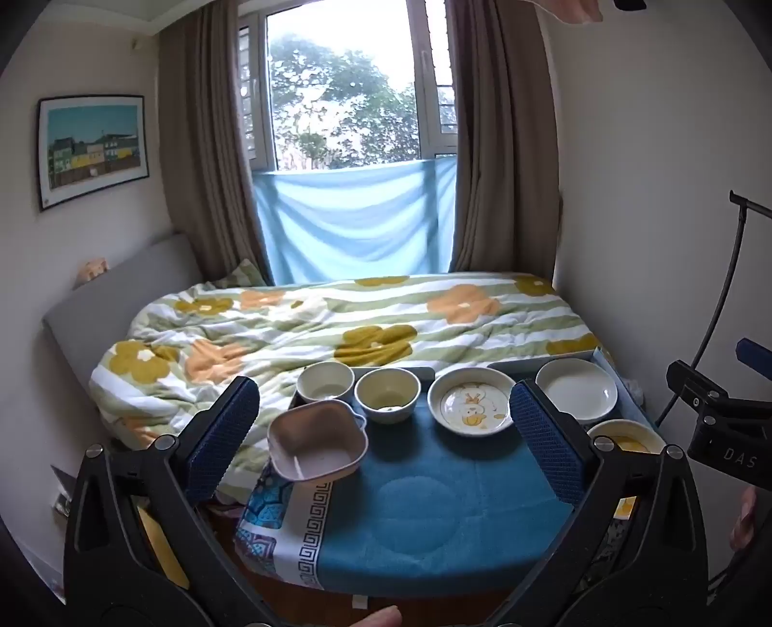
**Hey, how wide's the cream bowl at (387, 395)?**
11.5 centimeters.

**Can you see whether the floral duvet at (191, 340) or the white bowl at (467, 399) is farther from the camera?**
The floral duvet.

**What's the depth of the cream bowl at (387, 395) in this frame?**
53.9 centimeters.

